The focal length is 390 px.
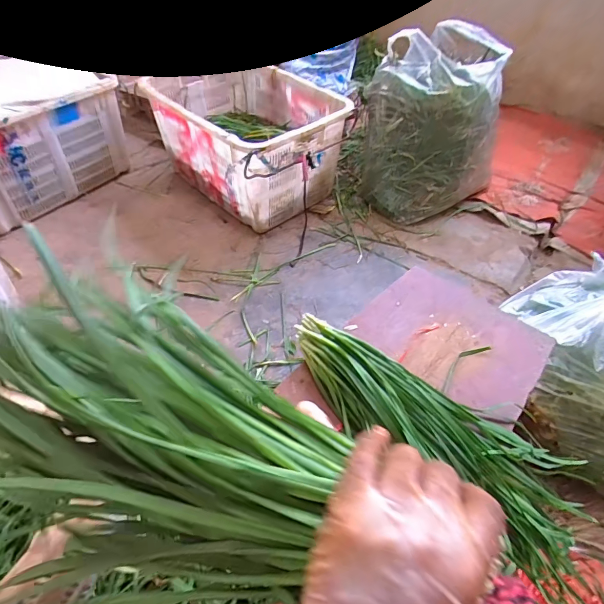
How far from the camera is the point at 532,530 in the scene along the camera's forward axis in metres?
0.524

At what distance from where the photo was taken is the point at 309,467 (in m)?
0.232

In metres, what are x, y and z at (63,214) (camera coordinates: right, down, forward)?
(-0.874, -0.322, 1.418)

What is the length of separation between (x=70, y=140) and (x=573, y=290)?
64.97 inches

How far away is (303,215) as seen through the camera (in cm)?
141.5

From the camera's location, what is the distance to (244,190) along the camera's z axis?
50.50 inches

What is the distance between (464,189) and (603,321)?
0.823 m

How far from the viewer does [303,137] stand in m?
1.179

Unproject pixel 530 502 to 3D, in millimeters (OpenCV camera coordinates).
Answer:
(323, 282, 546)

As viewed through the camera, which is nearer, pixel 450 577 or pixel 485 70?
pixel 450 577

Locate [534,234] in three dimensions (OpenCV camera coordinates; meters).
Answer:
(0.849, -0.249, 1.418)

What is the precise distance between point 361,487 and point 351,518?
16 millimetres

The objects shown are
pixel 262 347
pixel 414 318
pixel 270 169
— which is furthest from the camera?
pixel 270 169

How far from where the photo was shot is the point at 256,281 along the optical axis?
1235 mm

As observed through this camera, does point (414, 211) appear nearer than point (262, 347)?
No

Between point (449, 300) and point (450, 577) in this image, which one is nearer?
point (450, 577)

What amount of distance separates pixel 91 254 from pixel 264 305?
597 millimetres

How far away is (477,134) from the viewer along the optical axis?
1300mm

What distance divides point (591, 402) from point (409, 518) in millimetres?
832

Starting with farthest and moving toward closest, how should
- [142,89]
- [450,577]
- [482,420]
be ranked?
1. [142,89]
2. [482,420]
3. [450,577]

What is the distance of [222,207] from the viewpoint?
59.49 inches

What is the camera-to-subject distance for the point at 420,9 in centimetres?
219.9

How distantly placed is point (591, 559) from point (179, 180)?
1.741m
